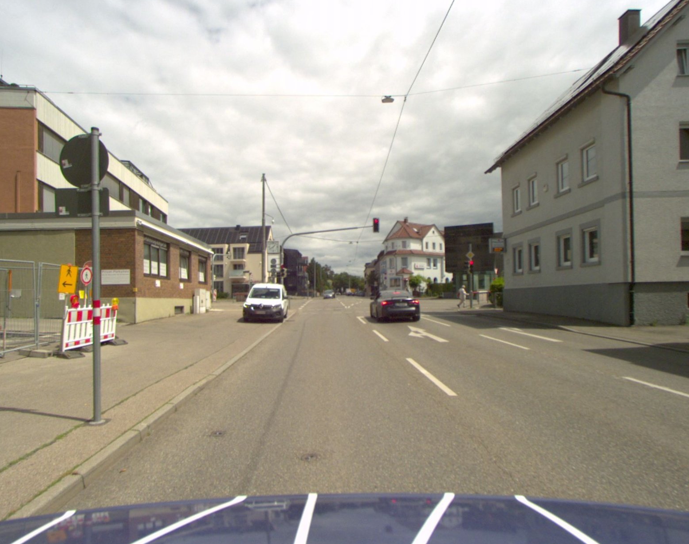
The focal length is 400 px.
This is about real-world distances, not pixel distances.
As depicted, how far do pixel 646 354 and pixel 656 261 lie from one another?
19.0ft

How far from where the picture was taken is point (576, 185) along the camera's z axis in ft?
55.2

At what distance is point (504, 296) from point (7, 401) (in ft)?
85.3

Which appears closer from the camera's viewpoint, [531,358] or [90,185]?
[90,185]

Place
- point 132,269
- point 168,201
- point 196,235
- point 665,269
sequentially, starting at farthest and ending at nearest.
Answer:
1. point 196,235
2. point 168,201
3. point 132,269
4. point 665,269

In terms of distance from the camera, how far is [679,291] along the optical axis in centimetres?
1416

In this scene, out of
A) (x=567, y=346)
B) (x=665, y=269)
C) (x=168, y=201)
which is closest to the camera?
(x=567, y=346)

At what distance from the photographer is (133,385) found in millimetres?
6405

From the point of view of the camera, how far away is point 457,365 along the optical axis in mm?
8363

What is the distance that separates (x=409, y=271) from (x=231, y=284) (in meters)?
29.7

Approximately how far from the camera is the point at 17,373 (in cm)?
714

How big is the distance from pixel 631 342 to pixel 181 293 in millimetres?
18890

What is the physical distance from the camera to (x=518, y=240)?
21619 millimetres

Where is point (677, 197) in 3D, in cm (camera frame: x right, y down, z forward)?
(1077, -236, 1426)

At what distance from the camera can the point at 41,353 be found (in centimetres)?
884

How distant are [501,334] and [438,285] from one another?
55.2m

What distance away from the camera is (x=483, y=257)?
5409cm

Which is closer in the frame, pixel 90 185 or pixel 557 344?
pixel 90 185

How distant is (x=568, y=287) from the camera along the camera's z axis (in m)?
17.2

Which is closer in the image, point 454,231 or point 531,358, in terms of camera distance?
point 531,358

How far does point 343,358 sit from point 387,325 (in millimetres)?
7789

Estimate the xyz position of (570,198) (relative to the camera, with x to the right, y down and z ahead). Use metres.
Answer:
(9.00, -2.92, 17.29)

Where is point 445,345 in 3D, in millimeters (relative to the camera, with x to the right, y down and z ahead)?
(2689, 2013, 11154)
